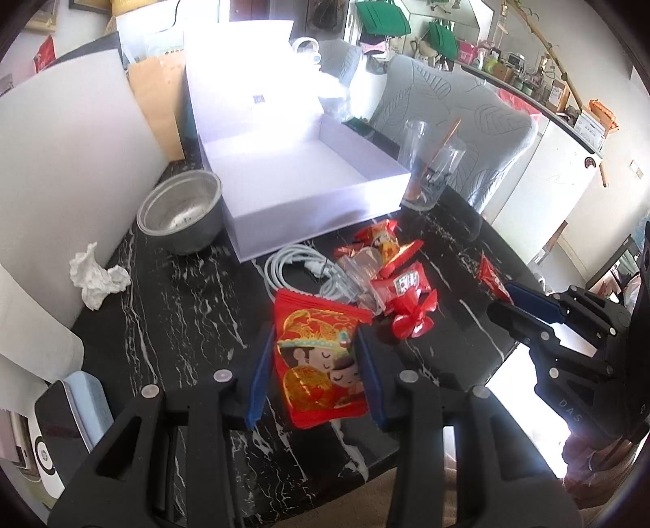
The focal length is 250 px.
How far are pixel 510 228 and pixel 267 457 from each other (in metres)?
1.82

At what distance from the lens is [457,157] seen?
0.820ft

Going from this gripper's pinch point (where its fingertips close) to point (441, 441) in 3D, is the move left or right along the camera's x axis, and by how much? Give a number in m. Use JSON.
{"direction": "right", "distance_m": 0.033}

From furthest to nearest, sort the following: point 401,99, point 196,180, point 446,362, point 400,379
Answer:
point 401,99 > point 196,180 > point 446,362 > point 400,379

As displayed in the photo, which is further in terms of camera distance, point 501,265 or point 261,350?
point 501,265

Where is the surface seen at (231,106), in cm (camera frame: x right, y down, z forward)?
(-13.7, -25.1, 33.1)

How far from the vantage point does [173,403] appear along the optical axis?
0.06 meters

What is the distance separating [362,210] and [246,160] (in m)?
0.21

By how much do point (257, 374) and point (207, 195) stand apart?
24.3cm

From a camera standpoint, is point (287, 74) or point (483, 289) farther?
point (287, 74)

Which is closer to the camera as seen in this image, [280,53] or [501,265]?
[501,265]

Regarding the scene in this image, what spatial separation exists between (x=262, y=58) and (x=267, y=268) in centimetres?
41.8

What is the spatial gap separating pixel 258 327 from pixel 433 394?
169 millimetres

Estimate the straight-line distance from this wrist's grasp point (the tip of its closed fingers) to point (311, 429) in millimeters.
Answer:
97

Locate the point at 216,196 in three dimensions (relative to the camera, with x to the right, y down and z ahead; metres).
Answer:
(-0.094, -0.061, 0.217)

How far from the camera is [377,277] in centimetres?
23.4

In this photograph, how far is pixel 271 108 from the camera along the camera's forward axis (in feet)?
1.17

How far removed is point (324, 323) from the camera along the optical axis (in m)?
0.11

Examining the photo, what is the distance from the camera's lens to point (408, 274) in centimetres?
23.9

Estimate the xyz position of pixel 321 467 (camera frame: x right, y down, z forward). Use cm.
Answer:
(0.4, 15.4, 13.9)

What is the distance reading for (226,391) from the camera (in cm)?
7.0

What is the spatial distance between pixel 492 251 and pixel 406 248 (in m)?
0.18

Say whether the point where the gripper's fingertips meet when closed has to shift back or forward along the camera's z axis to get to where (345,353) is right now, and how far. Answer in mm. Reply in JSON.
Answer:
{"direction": "back", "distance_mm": 29}

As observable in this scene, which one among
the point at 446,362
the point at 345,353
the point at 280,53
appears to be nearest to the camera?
the point at 345,353

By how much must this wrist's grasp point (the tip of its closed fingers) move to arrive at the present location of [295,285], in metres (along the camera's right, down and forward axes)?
(-0.019, -0.012, 0.108)

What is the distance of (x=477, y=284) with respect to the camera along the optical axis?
0.26 metres

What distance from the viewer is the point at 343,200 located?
0.846 ft
